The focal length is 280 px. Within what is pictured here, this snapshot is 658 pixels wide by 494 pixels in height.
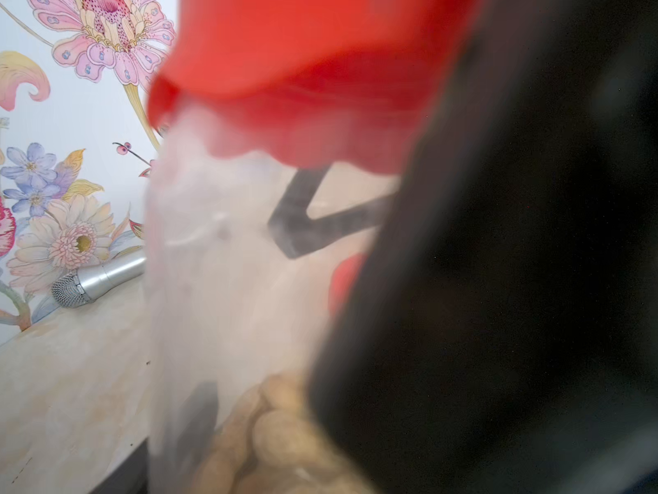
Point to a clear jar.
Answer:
(225,278)

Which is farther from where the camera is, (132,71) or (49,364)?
(132,71)

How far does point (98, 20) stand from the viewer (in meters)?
0.314

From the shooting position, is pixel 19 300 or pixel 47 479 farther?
pixel 19 300

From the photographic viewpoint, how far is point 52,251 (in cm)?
35.3

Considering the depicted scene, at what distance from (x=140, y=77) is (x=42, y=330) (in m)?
0.345

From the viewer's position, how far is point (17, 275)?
0.334 meters

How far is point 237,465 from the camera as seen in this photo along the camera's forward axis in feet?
0.200

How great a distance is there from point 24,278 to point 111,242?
101 mm

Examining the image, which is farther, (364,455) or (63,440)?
(63,440)

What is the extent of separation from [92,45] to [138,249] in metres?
0.247

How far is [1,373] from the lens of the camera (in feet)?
1.040

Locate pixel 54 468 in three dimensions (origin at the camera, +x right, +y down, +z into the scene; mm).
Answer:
(-261, 197, 256)

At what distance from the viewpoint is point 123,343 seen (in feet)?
1.115

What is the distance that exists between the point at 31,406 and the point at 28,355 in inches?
2.77

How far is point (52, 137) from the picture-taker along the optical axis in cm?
31.5

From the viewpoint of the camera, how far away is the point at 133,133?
384 millimetres

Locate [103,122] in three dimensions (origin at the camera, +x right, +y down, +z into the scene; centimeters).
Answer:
(-29.9, -15.4, 35.0)
